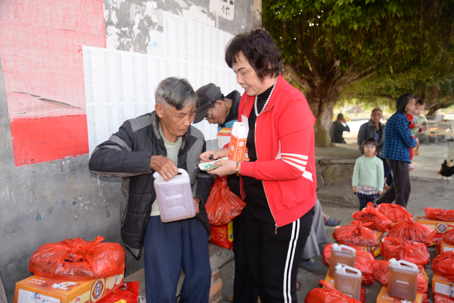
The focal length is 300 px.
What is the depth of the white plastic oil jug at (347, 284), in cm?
261.1
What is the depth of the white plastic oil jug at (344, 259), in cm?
293.9
